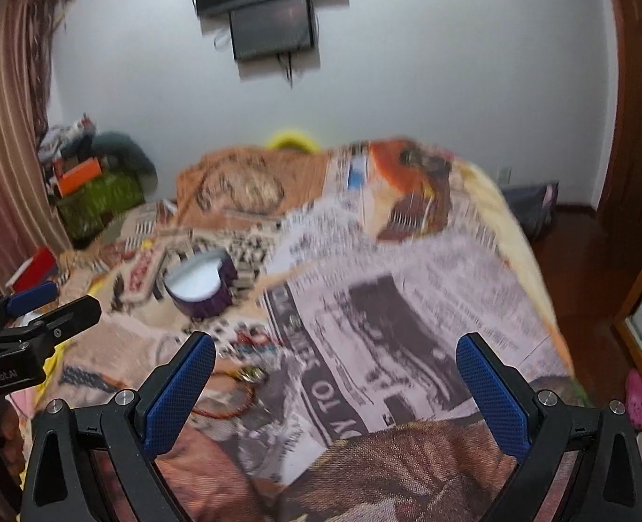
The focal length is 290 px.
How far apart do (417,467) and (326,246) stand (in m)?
0.29

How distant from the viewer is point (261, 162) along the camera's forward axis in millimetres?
750

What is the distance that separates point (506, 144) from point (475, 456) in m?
1.69

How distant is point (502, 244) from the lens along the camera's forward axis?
417 mm

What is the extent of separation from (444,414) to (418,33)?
1522mm

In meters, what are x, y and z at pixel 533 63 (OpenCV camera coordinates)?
(1.140, -1.070, 0.970)

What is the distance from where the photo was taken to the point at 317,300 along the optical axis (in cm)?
29.8

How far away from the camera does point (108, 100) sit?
4.167 feet

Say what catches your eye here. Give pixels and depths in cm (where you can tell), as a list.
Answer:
- cord bracelet (230, 403)
- newspaper-print cloth (389, 301): 30.2 cm

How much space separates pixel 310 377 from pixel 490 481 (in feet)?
0.52

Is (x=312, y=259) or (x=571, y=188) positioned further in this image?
(x=571, y=188)

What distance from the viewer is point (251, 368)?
227mm

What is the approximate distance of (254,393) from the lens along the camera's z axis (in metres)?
0.20

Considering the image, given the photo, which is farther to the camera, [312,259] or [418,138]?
[418,138]

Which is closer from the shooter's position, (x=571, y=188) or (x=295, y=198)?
(x=295, y=198)

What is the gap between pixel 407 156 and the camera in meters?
0.70

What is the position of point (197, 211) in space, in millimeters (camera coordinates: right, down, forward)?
(-292, -115, 636)

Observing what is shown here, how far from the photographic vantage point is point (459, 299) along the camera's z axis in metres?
0.29
